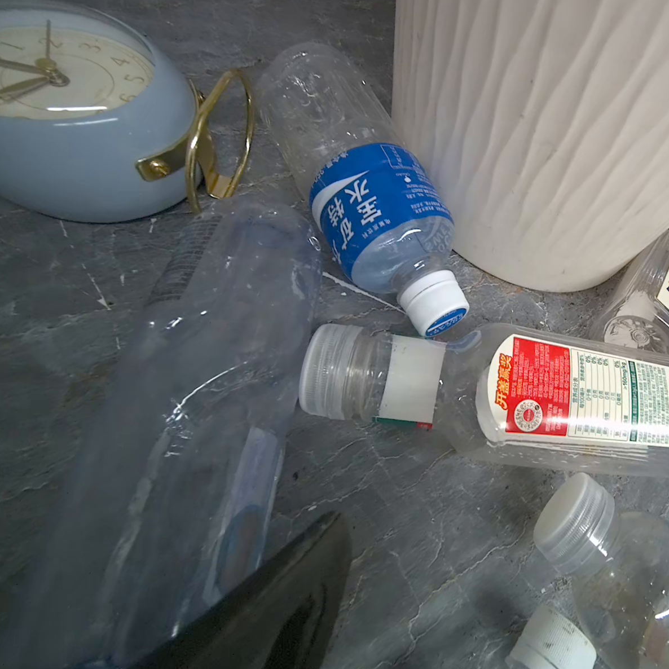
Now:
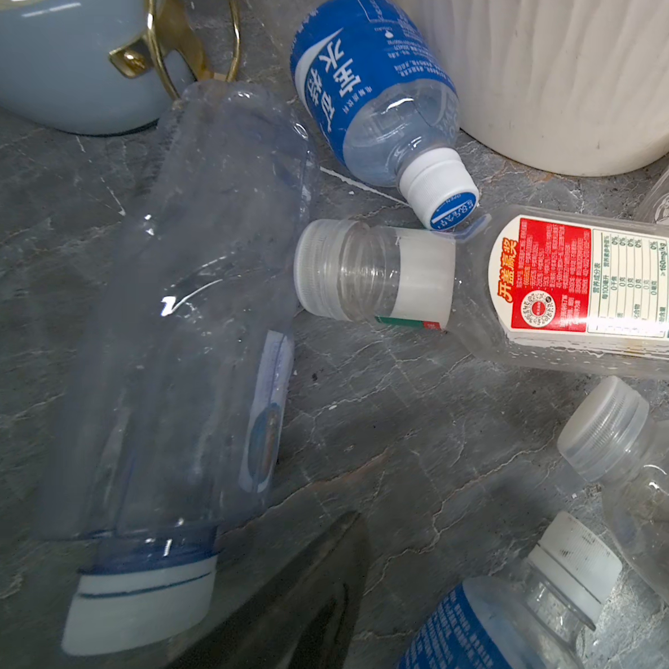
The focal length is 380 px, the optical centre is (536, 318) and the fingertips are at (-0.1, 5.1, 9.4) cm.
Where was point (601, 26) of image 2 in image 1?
[578, 198]
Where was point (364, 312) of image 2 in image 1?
[362, 413]
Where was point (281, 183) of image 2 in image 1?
[296, 291]
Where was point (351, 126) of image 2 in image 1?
[367, 248]
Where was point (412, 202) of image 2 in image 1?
[410, 313]
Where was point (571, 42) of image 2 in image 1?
[554, 204]
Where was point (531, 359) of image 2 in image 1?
[516, 459]
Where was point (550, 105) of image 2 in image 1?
[530, 240]
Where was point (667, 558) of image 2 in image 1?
[634, 643]
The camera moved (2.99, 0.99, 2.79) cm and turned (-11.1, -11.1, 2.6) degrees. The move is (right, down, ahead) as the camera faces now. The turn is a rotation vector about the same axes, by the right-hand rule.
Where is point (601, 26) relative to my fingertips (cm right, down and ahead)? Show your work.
Match in image 1: (578, 198)
Lens distortion: small, but non-square pixels can throw off triangulation
Depth by eye ≈ 14.8 cm
Right of the camera ≈ 2.5 cm
Down from the camera ≈ -10.7 cm
From the fingertips = (right, down, depth) - fingertips = (2.5, -10.7, 14.8) - (-0.1, 5.1, 9.4) = (2.6, -15.8, 5.4) cm
If I closed now, would that point be between the fingertips? no
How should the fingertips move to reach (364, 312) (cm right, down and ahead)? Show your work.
Match in image 1: (362, 413)
Lens distortion: small
Corrected for the turn = (362, 413) rotated by (11.1, 11.1, -2.6) degrees = (451, 339)
Disparity in x = 451 - 364 = 87 px
Pixels from centre = 451 - 536 = -85 px
Depth = (focal length * move right - pixels from centre * move ahead) / disparity = (380 * 2.99 - (-85) * 2.79) / 87 = (1136.2 - (-237.15)) / 87 = 1373.35 / 87 = 15.8 cm
Right of the camera = (x - centre x) * depth / focal length = (364 - 536) * 15.8 / 380 = -7.2 cm
Down from the camera = (y - centre y) * depth / focal length = (312 - 318) * 15.8 / 380 = -0.2 cm
From the fingertips = (right, down, depth) - fingertips = (-7.2, -0.2, 15.8) - (-0.1, 5.1, 9.4) = (-7.1, -5.3, 6.4) cm
If I closed now, would that point be between the fingertips? no
